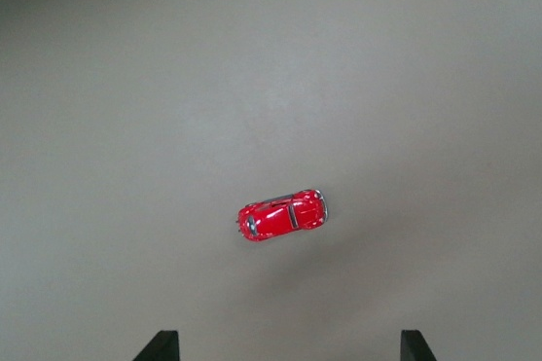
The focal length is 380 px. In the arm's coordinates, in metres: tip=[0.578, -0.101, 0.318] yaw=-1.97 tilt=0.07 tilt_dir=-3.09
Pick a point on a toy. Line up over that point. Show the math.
Toy: pixel (281, 216)
Going straight down, the gripper lands at: (298, 211)
Offset right in the image ≈ -0.020 m
Offset up in the image ≈ -0.005 m
Image right, in the arm's axes = (cos(yaw), sin(yaw)) = (cos(-1.97), sin(-1.97)) = (-0.389, -0.921)
Image up, in the arm's axes = (-sin(yaw), cos(yaw)) = (0.921, -0.389)
Move = offset right × image right + offset up × image up = -0.020 × (-0.389, -0.921) + (-0.005) × (0.921, -0.389) = (0.003, 0.020) m
Target = tip + move = (0.578, -0.101) + (0.003, 0.020) = (0.581, -0.081) m
Distance to move = √(0.003² + 0.020²) = 0.02022 m
Already lined up (within 0.02 m)? 0.02022 ≥ 0.02, so no
